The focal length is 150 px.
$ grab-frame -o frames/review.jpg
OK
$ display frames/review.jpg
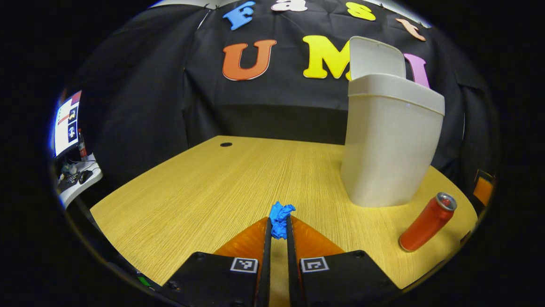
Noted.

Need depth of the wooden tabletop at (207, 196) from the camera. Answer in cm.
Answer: Around 27.1 centimetres.
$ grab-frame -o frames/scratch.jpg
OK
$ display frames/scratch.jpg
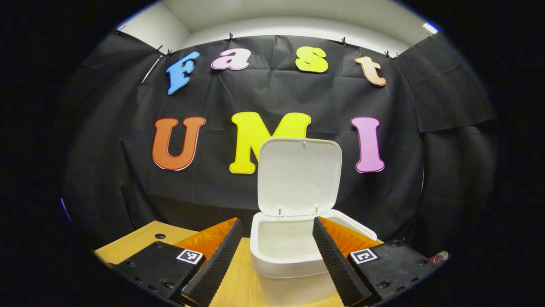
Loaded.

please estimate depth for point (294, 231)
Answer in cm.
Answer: Around 30.4 centimetres.
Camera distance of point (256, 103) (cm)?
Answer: Around 60.9 centimetres.
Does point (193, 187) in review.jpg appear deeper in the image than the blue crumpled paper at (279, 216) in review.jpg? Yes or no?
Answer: Yes.
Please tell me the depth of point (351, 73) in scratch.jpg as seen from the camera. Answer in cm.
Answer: Around 61.3 centimetres.
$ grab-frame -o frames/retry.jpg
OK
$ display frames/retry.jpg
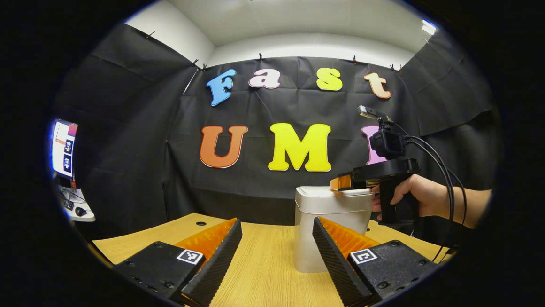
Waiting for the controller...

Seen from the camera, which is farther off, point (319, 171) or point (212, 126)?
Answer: Point (212, 126).
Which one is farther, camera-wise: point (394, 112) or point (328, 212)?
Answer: Point (394, 112).
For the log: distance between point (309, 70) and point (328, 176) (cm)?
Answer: Around 78.2 centimetres.
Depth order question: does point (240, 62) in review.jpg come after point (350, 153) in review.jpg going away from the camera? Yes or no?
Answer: Yes.
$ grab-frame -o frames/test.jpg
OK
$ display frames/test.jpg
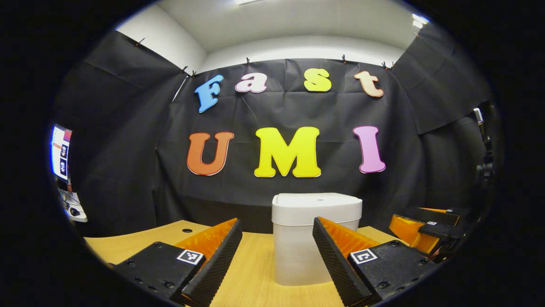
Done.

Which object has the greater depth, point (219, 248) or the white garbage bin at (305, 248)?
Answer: The white garbage bin at (305, 248).
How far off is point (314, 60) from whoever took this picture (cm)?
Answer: Around 85.1 centimetres.
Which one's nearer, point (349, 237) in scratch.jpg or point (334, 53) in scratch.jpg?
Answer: Point (349, 237) in scratch.jpg.
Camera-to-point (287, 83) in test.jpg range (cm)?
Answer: Around 84.5 centimetres.
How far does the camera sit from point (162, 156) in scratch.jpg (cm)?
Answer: Around 56.8 centimetres.
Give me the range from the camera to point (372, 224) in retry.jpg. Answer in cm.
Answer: Around 58.3 centimetres.
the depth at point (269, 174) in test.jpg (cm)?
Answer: Around 72.8 centimetres.
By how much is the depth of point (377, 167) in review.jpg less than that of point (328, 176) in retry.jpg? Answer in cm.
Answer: 50.9 centimetres.
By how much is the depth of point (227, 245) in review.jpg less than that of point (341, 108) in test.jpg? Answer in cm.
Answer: 66.7 centimetres.
